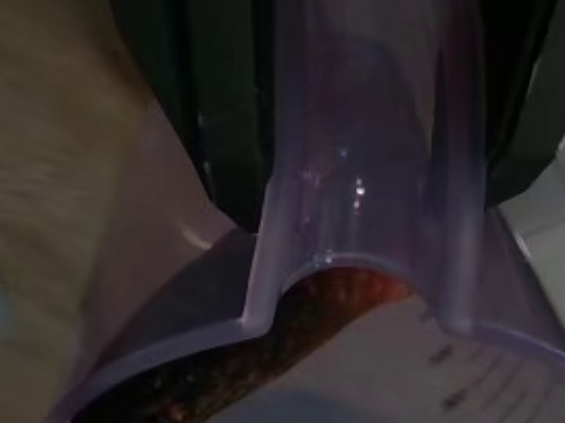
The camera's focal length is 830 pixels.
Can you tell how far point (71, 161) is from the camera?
~240mm
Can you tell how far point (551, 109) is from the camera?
~81mm
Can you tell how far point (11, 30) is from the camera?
~215mm
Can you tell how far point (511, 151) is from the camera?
~84mm
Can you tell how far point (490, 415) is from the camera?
~138mm
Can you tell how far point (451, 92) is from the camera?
~88mm
